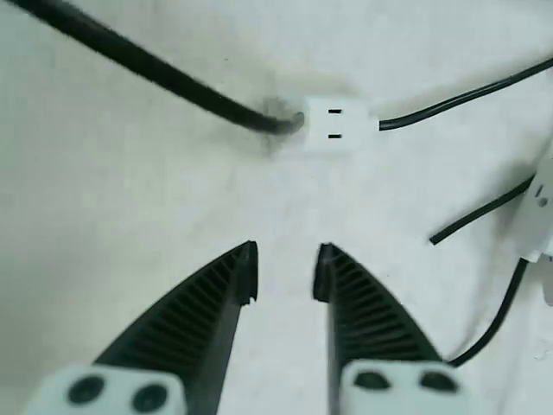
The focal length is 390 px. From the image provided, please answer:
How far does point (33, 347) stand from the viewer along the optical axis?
0.657 ft

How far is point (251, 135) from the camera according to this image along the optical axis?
0.20 meters

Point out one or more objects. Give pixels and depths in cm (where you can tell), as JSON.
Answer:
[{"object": "thin black cable", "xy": [459, 98]}, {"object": "thick black cable", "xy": [148, 65]}, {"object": "small white outlet socket", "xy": [336, 127], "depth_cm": 19.9}]

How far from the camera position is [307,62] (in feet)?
0.65

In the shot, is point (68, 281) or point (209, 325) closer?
point (209, 325)

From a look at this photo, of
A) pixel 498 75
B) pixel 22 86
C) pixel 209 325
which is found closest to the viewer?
pixel 209 325

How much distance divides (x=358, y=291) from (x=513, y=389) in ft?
0.68

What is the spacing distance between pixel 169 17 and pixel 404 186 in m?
0.15

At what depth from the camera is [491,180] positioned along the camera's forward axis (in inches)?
8.75

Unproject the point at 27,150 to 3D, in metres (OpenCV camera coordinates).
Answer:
(-0.123, -0.027, 0.186)

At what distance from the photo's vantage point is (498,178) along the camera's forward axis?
22.3 centimetres

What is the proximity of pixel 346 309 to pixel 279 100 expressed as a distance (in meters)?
0.13

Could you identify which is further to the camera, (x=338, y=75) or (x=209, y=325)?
(x=338, y=75)

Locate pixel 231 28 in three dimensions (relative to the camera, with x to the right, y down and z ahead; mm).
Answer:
(-26, -87, 190)

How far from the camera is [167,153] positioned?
195mm

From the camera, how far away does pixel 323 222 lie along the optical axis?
0.21 meters

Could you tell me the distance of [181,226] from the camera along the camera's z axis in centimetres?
20.2

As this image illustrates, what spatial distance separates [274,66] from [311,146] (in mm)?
44
